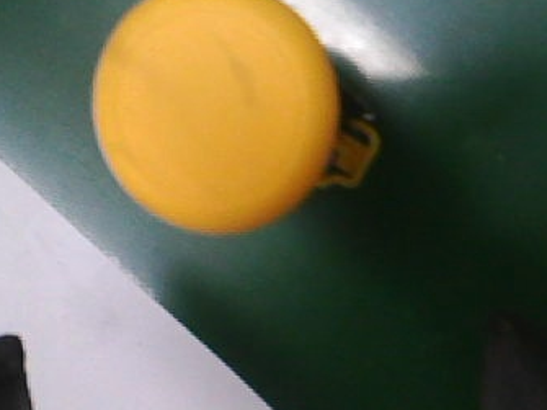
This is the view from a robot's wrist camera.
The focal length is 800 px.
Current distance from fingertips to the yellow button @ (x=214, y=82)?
Close to 1.9in.
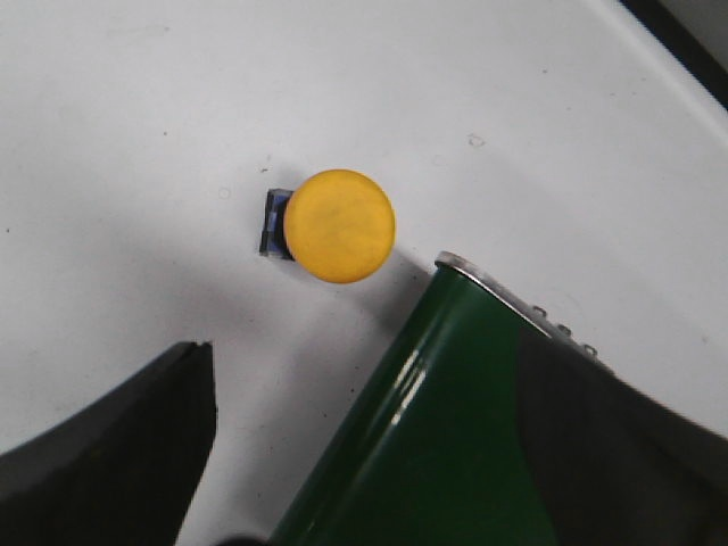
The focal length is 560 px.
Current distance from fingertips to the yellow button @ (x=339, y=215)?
Close to 3.2in.
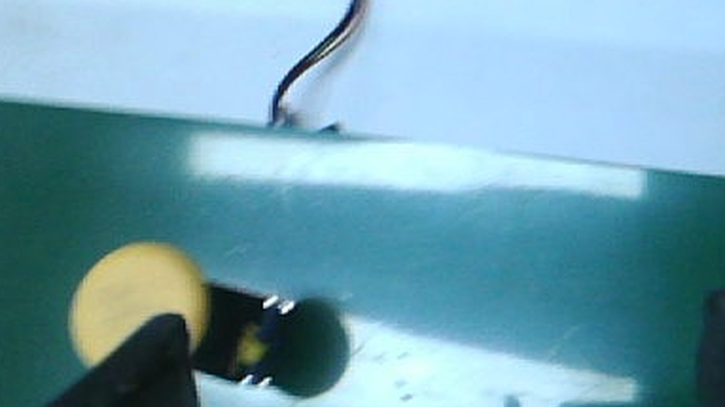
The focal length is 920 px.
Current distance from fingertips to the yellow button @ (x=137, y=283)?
Close to 6.4in.
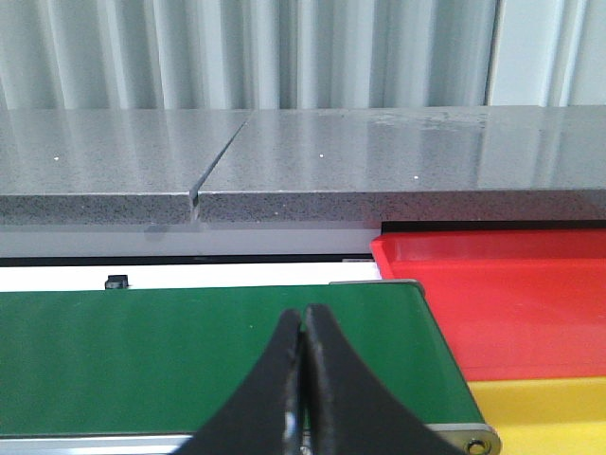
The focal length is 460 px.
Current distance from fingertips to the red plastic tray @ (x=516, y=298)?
Close to 16.7in.
